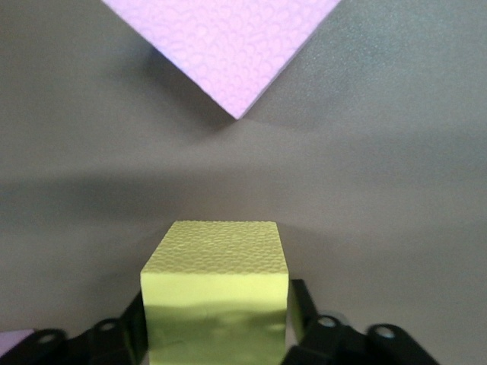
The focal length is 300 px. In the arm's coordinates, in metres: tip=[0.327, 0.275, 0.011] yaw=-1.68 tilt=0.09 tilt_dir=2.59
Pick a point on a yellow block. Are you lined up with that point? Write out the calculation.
Yellow block: at (217, 300)
Going straight down, the gripper lands at: (225, 290)
Offset right in the image: about 0.001 m
Offset up in the image: about 0.024 m (as if seen from straight overhead; perspective puts the point's pixel below the landing spot)
Image right, in the arm's axes = (cos(yaw), sin(yaw)) = (cos(-1.68), sin(-1.68)) = (-0.109, -0.994)
Image up, in the arm's axes = (-sin(yaw), cos(yaw)) = (0.994, -0.109)
Move = offset right * image right + offset up * image up = 0.001 * (-0.109, -0.994) + 0.024 * (0.994, -0.109) = (0.024, -0.004) m
Goal = tip + move = (0.327, 0.275) + (0.024, -0.004) = (0.351, 0.271) m
Distance to move = sqrt(0.024^2 + (-0.004)^2) = 0.024 m
Lined up (within 0.02 m)? 0.024 >= 0.02, so no
